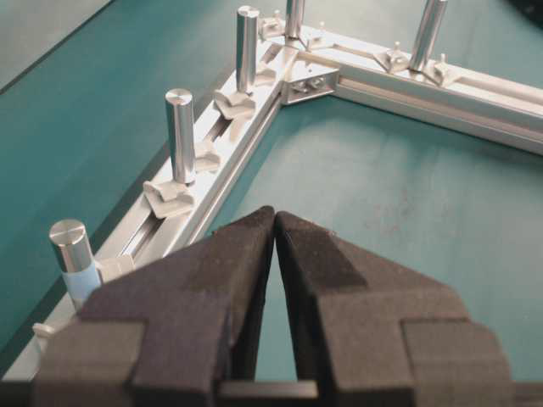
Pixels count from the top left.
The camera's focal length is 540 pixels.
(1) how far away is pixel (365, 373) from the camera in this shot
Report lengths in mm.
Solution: 64 millimeters.
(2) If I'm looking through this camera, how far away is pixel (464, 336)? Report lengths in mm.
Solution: 68 millimeters.
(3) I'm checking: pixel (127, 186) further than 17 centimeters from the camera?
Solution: Yes.
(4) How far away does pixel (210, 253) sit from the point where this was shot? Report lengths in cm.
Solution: 10.0 centimeters.
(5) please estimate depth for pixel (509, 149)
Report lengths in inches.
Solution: 14.1 inches.
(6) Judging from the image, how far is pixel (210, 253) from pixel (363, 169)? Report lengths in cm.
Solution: 24.8 centimeters.
